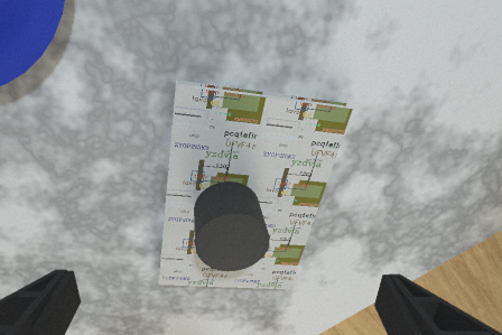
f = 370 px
(1) how far r the fingers from the cylinder
Solution: 5.0 in.
(2) Is point x=493, y=156 right of the gripper or left of it?
Solution: Right.
(3) How far do I shift left or right to line up with the book?
Solution: 0.7 in to the right.
(4) Point x=130, y=81, left or right of the fingertips, and how much?
Solution: 2.7 in to the left.
